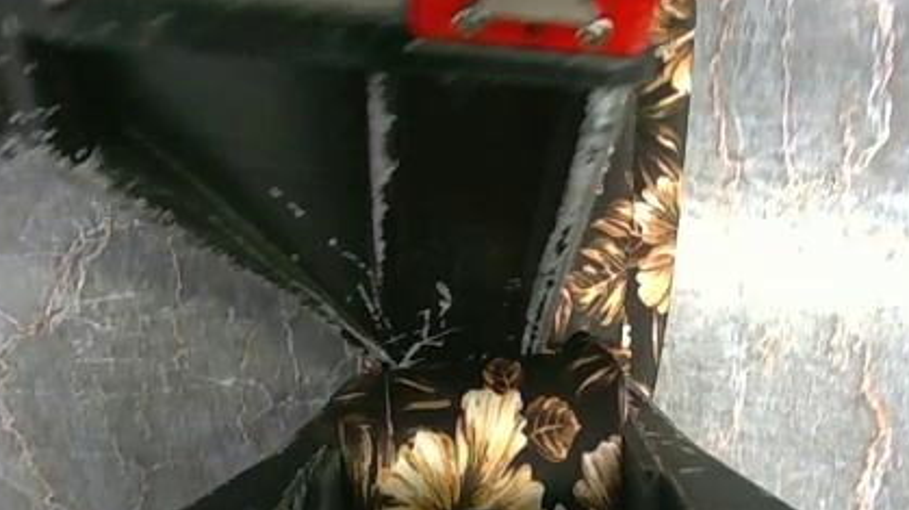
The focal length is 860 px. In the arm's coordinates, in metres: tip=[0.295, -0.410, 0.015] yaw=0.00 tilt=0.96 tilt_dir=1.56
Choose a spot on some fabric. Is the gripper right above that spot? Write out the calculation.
Fabric: pixel (482, 467)
Where the gripper would land: (488, 396)
Error right in the image: about -0.001 m
Error up in the image: about -0.008 m
Image right, in the arm's axes = (cos(yaw), sin(yaw)) = (cos(0.00), sin(0.00)) = (1.000, 0.000)
Image up, in the arm's axes = (-sin(yaw), cos(yaw)) = (0.000, 1.000)
Move = error right * image right + error up * image up = -0.001 * (1.000, 0.000) + (-0.008) * (0.000, 1.000) = (-0.001, -0.008) m
Goal = tip + move = (0.295, -0.410) + (-0.001, -0.008) = (0.294, -0.418) m
Length of the move = sqrt((-0.001)^2 + (-0.008)^2) = 0.008 m
Lined up (within 0.02 m)? 0.008 < 0.02, so yes
